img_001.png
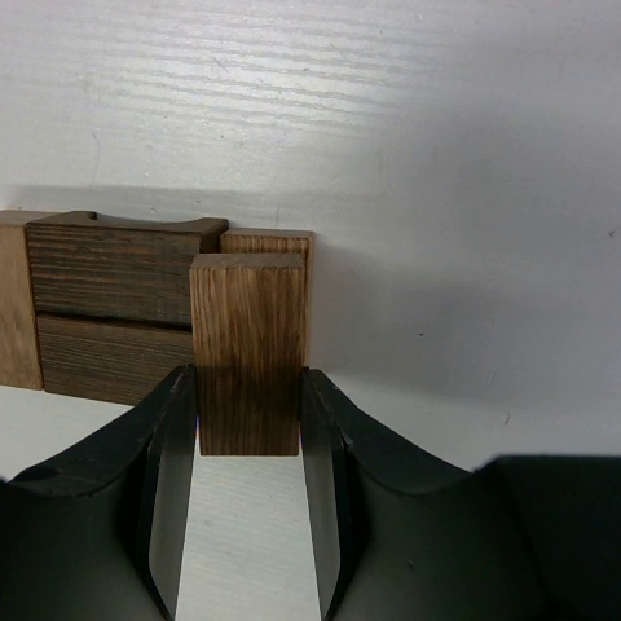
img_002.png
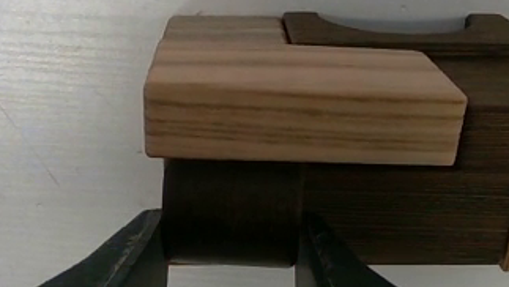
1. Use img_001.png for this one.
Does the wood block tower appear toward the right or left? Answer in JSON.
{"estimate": "left"}
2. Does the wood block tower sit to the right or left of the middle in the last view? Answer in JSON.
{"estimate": "right"}
